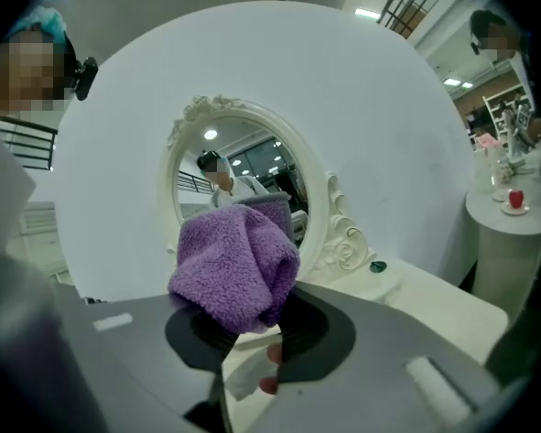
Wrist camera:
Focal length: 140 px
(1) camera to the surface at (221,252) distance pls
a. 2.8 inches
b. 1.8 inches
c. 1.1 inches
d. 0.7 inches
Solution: a
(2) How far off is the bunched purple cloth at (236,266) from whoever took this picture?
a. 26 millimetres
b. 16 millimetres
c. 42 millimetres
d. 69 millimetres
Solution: d
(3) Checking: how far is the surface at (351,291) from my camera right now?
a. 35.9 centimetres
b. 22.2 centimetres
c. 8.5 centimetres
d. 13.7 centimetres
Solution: a
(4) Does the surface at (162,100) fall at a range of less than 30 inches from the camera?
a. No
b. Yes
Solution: b
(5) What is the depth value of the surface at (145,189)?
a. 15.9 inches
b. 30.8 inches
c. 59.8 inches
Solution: a
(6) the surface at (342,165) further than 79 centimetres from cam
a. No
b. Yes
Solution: a
